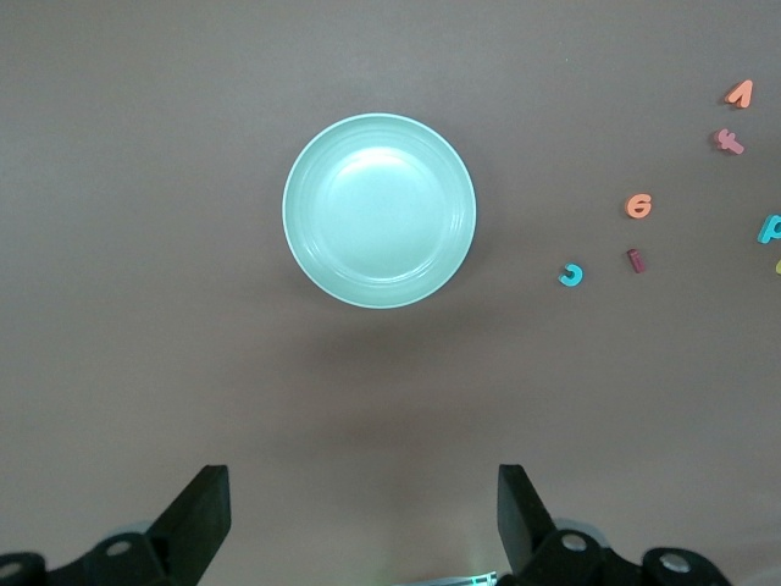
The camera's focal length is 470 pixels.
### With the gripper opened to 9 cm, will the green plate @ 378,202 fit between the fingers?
Nope.

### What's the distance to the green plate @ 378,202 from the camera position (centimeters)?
49.9

